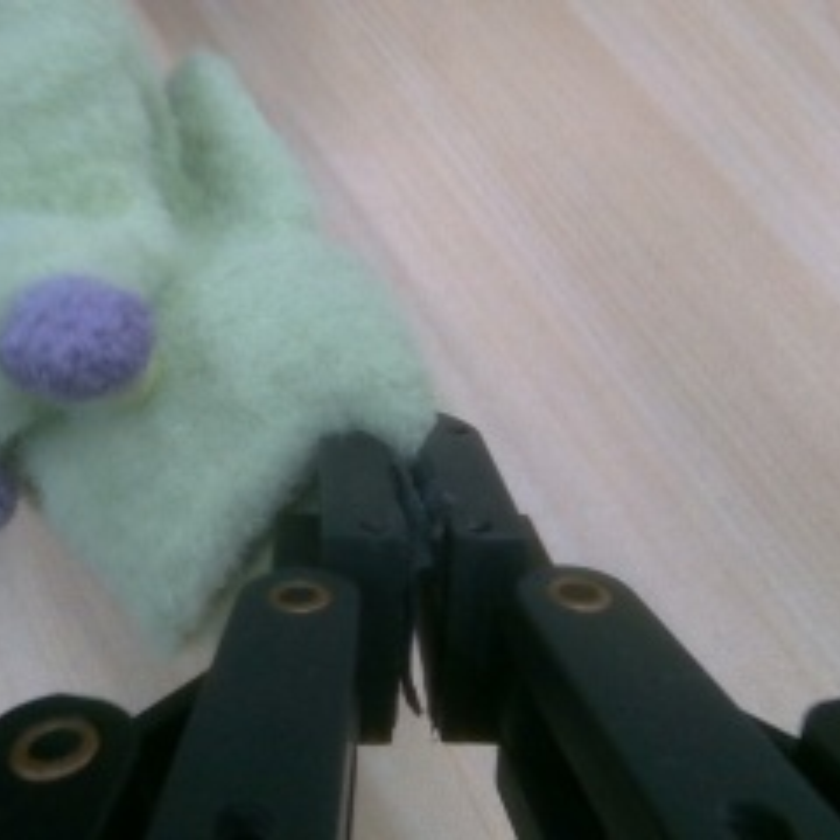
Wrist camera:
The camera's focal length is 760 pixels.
Looking at the purple tuft at (78, 327), how wide is it?
[A] 3.0 cm
[B] 1.8 cm
B
